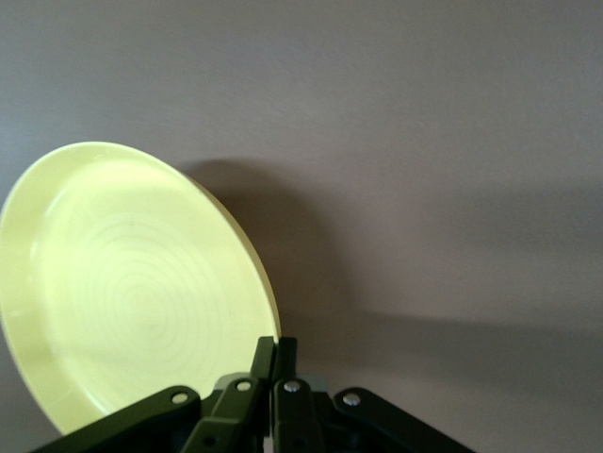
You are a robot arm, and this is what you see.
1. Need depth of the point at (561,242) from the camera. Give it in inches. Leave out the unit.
6.7
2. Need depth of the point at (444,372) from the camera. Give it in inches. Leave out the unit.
7.8
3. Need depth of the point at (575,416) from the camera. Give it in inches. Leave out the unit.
7.2
